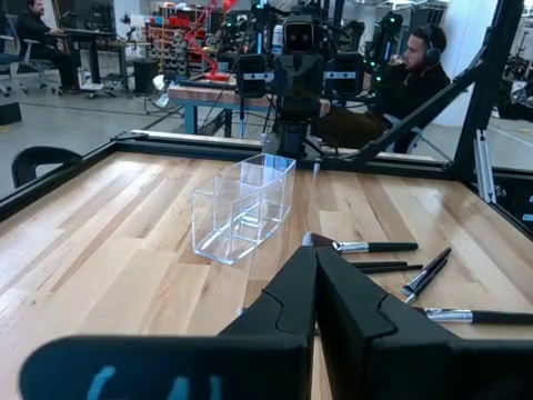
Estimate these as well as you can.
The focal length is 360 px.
Prompt: Determine the left-right offset of the slim makeup brush at (349, 246) from the fingertips. In mm, please. No need to be exact. Answer in JSON. Use signs: + is right.
Response: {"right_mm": 68}

Prompt: How far is the slim makeup brush at (349, 246) beyond where the jaws currently end, along the gripper axis? In mm, please. No need to be exact. Answer in JSON.
Response: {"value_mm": 312}

